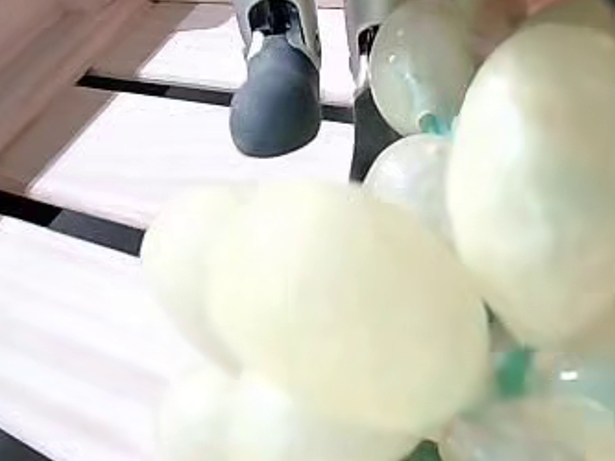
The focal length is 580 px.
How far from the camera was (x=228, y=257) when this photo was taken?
73mm

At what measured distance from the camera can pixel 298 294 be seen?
0.220ft

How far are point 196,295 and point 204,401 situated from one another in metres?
0.01

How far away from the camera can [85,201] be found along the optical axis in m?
0.26

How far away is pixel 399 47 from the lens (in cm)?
10.3

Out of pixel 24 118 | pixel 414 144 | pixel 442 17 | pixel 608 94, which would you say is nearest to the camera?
pixel 608 94

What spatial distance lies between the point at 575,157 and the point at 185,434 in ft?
0.20

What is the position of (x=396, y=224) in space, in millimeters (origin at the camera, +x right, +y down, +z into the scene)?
(11, -1, 71)

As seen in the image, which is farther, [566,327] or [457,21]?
[457,21]

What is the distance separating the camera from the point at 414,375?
0.07 meters

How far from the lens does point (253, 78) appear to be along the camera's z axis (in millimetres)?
129

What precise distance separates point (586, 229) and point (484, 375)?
0.03 m

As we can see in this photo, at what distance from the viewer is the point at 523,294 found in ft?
0.21

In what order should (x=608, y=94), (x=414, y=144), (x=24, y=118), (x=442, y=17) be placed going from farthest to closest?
(x=24, y=118), (x=442, y=17), (x=414, y=144), (x=608, y=94)

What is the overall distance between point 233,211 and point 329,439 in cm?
3.1

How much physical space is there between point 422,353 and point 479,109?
3.0cm

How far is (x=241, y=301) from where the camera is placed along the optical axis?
70 mm

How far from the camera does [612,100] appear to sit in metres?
0.06

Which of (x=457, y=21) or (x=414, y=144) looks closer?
(x=414, y=144)

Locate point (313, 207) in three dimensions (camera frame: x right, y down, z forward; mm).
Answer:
(1, -3, 70)

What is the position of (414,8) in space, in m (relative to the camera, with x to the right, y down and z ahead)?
(0.020, -0.042, 0.107)

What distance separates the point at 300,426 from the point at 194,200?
0.04 m
